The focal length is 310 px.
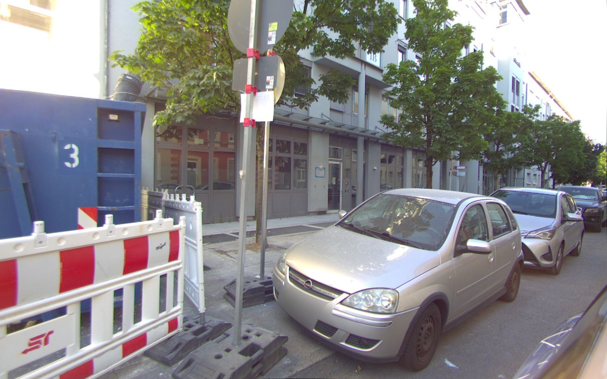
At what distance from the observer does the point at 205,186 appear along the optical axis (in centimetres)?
998

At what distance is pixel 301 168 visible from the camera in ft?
44.2

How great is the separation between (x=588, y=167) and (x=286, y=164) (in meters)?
38.0

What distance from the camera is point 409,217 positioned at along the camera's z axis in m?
3.54

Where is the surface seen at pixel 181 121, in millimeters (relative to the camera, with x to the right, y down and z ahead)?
(-3515, -1863, 9386)

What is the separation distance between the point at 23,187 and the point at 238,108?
3.59 m

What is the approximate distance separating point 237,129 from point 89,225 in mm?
8177

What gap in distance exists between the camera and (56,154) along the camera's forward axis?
275cm

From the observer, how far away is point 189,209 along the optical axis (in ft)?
31.6

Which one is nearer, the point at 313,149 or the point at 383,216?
the point at 383,216

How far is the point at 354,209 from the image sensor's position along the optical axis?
13.4ft

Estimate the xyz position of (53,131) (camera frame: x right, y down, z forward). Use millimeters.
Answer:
(-2142, -459, 2729)

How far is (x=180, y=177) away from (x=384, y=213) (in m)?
7.39

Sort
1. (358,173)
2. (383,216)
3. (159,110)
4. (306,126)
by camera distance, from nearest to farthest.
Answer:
(383,216), (159,110), (306,126), (358,173)

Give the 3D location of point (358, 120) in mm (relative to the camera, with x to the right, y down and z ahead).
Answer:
(2684, -2828, 14184)

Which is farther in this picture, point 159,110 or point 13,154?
point 159,110

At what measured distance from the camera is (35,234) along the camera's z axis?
2.64 meters

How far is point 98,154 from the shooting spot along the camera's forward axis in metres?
2.98

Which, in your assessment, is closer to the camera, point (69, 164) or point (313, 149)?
point (69, 164)

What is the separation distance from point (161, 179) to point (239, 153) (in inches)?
105

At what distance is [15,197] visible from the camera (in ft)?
8.29

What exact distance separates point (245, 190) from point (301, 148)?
37.0 feet

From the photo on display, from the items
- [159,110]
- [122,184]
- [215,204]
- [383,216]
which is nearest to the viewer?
[122,184]
